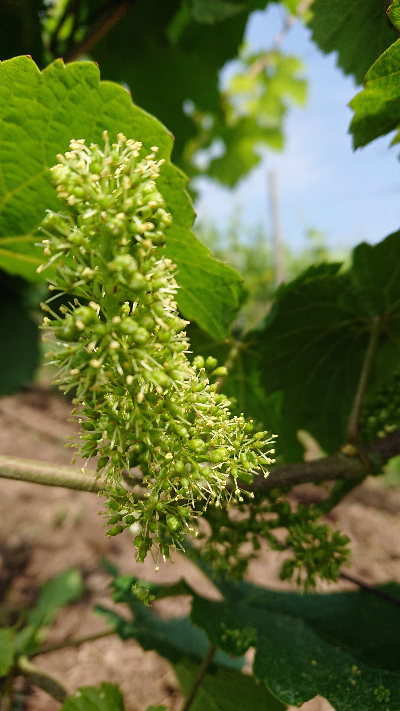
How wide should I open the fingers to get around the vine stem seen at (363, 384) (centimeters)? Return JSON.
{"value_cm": 0.3}
